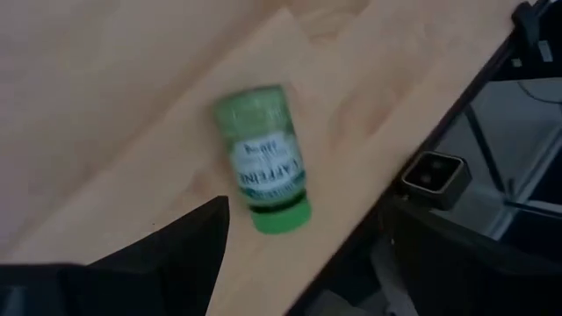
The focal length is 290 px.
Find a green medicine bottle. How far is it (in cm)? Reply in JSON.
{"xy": [252, 114], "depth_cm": 17.0}
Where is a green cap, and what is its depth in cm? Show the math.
Pixel: (279, 222)
Edge pixels: (256, 225), (310, 211)
Size in pixels = sqrt((310 - 256)^2 + (225 - 211)^2) = 56 px
True size ≈ 4.0 cm
Distance = focal length * true size / size in pixels = 290 * 4.0 / 56 = 20.7 cm
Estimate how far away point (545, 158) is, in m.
2.121
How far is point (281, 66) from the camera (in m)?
0.222
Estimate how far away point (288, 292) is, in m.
0.262
